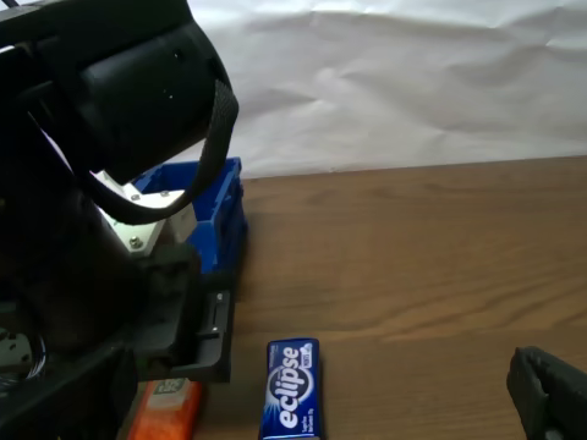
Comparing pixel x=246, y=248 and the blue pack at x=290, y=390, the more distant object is pixel x=246, y=248.
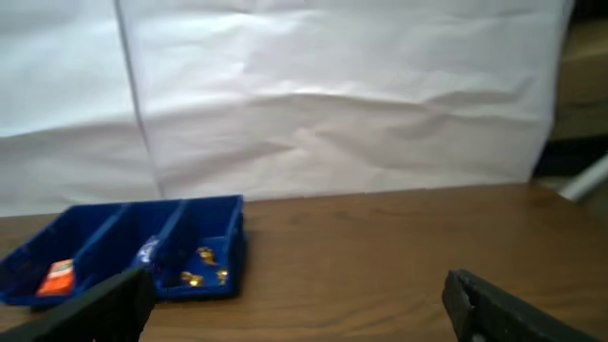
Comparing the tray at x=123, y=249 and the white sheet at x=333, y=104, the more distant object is the white sheet.
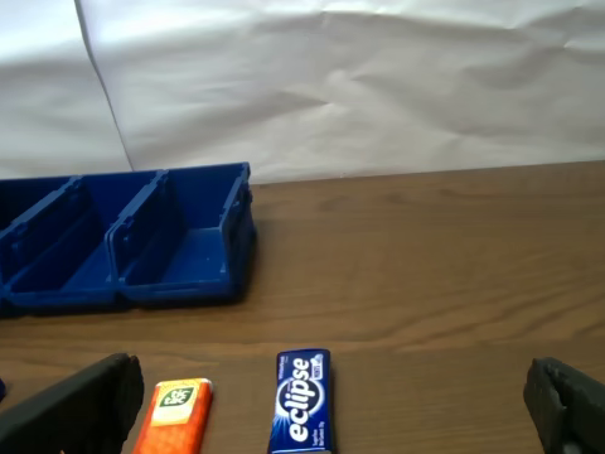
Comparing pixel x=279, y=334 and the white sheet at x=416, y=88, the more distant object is the white sheet at x=416, y=88.
